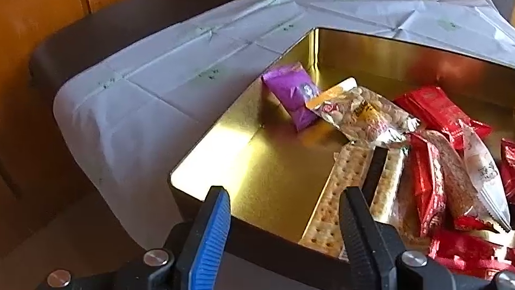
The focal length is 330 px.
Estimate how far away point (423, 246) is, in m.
0.190
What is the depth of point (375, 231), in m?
0.088
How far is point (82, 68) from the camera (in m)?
0.448
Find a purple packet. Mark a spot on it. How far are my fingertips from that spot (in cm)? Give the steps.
Where the fingertips would meet: pixel (283, 192), depth ≈ 13.1 cm
Purple packet: pixel (289, 82), depth ≈ 31.6 cm
Ahead = object depth - fingertip depth = 31.6 - 13.1 = 18.5 cm
Right of the fingertips ≈ 0.6 cm
Down from the fingertips ≈ -5.6 cm
Total distance = √(ahead² + right² + down²) = √(18.5² + 0.6² + (-5.6)²) = 19.3 cm
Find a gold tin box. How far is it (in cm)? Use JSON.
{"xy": [271, 168], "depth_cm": 28.1}
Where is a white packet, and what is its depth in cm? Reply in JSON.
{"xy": [482, 168], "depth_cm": 20.9}
